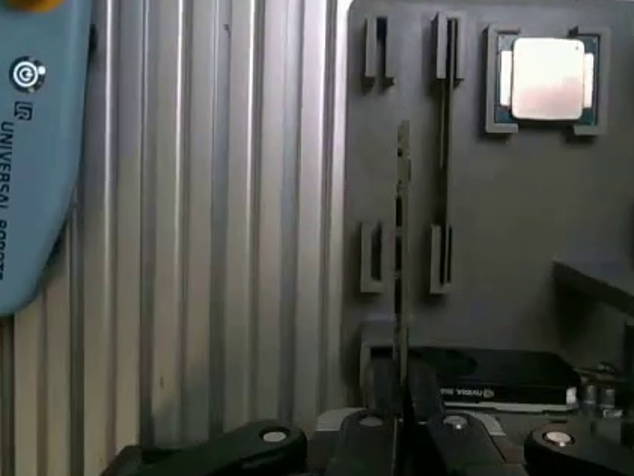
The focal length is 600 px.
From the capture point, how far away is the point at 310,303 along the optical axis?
1.102 feet

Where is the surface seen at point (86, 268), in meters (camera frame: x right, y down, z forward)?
(-0.129, 0.017, 0.341)

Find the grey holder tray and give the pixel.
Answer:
[515,235]

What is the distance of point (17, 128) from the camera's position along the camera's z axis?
0.976ft

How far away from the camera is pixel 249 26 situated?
0.326m

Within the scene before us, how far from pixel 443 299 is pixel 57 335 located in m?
0.218

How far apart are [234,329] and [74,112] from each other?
0.142m

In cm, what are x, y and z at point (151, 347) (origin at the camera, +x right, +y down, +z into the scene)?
(-9.3, 6.1, 34.3)

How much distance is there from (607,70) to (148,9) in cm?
25.3

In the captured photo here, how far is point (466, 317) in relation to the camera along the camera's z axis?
1.070 ft

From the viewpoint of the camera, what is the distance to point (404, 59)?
31.7 centimetres

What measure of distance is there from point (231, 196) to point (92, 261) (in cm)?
8.6

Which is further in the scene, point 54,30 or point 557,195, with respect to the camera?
point 557,195

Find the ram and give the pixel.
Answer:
[402, 235]

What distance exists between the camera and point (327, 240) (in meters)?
0.333

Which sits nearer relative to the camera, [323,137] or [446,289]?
[446,289]

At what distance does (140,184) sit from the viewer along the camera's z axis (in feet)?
1.103

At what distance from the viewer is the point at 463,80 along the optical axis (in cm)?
29.8

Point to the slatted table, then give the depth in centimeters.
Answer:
[244, 220], 33.4 centimeters

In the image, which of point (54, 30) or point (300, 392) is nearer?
point (54, 30)

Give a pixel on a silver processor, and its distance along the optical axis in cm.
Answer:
[545,80], 30.0 cm
